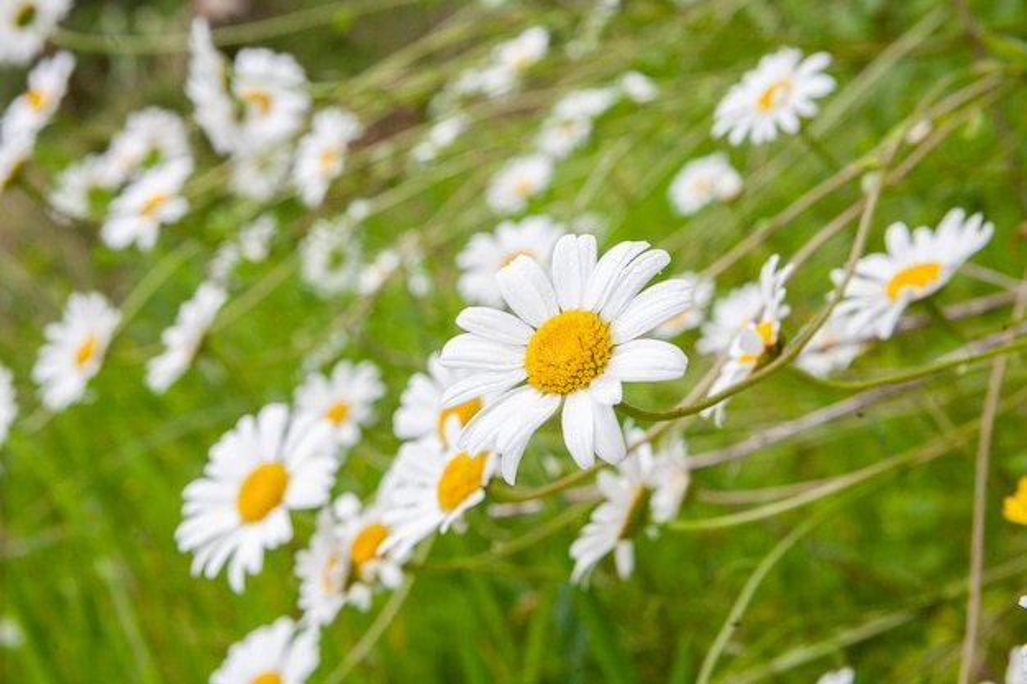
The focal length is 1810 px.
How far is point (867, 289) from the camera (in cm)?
35.6
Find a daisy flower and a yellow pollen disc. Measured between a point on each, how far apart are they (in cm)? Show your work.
Daisy flower: pixel (563, 350), depth ≈ 29.7 cm
Yellow pollen disc: pixel (568, 351), depth ≈ 29.6 cm
Difference across the image ≈ 0.1 cm
Depth difference = 29.7 − 29.6 = 0.1 cm
Straight-line distance = √(difference across the image² + depth difference²) = √(0.1² + 0.1²) = 0.1 cm
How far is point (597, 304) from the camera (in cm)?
30.0
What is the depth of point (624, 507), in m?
0.347
